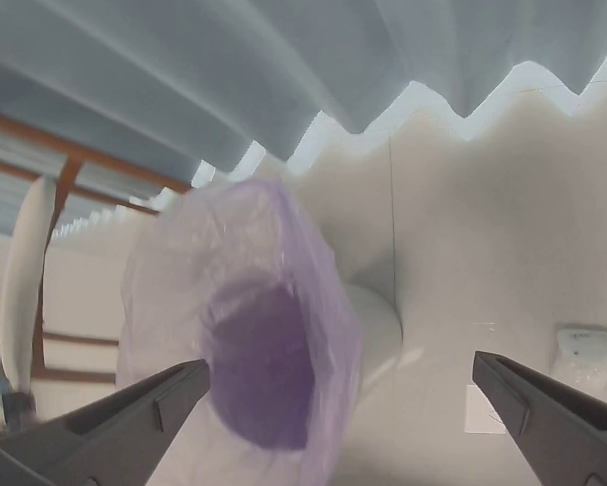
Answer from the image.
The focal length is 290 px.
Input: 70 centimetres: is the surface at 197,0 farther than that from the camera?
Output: No
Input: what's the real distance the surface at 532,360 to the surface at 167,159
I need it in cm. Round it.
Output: The distance from the surface at 532,360 to the surface at 167,159 is 91 centimetres.
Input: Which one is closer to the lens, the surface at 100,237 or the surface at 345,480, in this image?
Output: Comparing the surface at 100,237 and the surface at 345,480, the smaller distance from the camera belongs to the surface at 345,480.
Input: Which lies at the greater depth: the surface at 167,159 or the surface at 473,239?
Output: Of the surface at 167,159 and the surface at 473,239, the more distant from the viewpoint is the surface at 167,159.
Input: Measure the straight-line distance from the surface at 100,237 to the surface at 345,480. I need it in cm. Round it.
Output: The surface at 100,237 and the surface at 345,480 are 146 centimetres apart.
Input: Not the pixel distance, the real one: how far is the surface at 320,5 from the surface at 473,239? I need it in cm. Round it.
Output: A straight line from the surface at 320,5 to the surface at 473,239 would be 41 centimetres long.
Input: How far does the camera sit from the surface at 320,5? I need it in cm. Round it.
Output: Seen from the camera, the surface at 320,5 lies at a depth of 29 centimetres.
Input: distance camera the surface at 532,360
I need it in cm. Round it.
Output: The image puts the surface at 532,360 at a depth of 32 centimetres.
